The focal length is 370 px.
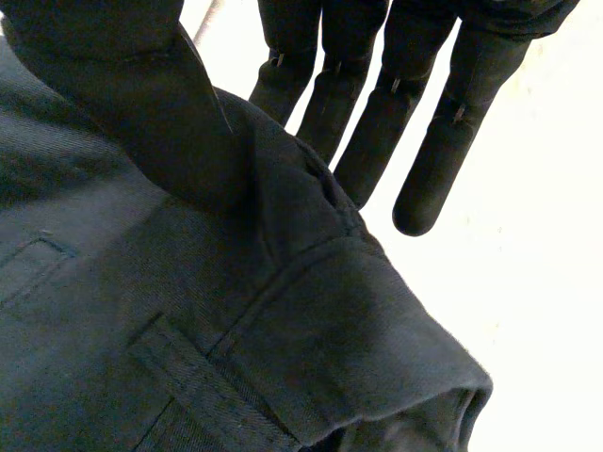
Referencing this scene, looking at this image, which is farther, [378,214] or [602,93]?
[378,214]

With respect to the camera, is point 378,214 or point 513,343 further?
point 378,214

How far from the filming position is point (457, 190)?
0.496 m

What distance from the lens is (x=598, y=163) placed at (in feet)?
1.348

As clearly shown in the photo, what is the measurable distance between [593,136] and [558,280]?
0.551ft

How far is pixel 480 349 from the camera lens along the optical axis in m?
0.472

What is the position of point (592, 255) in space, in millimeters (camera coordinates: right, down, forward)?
(329, 37, 411)

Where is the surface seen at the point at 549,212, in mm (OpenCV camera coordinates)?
(298, -13, 435)

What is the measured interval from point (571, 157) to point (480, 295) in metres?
0.193

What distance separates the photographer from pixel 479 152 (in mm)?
482

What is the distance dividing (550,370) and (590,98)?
1.038 ft

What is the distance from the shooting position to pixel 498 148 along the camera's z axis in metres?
0.469

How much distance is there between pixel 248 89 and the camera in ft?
2.370

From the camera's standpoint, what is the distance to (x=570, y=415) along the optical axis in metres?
0.417

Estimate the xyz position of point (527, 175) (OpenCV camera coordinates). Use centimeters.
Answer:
(28.0, -5.8, 45.0)

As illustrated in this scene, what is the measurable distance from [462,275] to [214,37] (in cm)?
66.8

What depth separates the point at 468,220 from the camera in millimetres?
486

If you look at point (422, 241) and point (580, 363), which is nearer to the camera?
point (580, 363)

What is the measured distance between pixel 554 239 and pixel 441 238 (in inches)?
5.07

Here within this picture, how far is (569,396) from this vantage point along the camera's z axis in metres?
0.418

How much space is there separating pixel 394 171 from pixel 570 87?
22.8 cm
